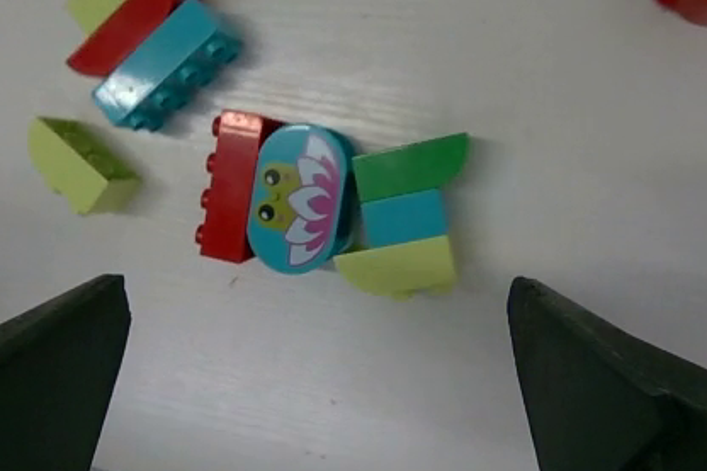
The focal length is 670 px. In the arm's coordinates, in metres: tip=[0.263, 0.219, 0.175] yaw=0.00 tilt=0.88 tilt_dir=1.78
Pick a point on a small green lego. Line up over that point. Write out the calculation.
Small green lego: pixel (75, 162)
Spot straight below the gripper: (403, 251)
Error right in the picture ≈ -0.146 m
Error up in the picture ≈ 0.037 m
Picture right, in the arm's axes = (cos(yaw), sin(yaw)) = (cos(0.00), sin(0.00)) = (1.000, 0.000)
Picture up, in the arm's axes = (-sin(yaw), cos(yaw)) = (0.000, 1.000)
Move = error right · picture right + error up · picture up = -0.146 · (1.000, 0.000) + 0.037 · (0.000, 1.000) = (-0.146, 0.037) m
Target = tip + move = (0.263, 0.219) + (-0.146, 0.037) = (0.117, 0.256) m
Distance to move = √((-0.146)² + 0.037²) = 0.151 m
Lined up to begin with (within 0.02 m)? 0.151 ≥ 0.02, so no
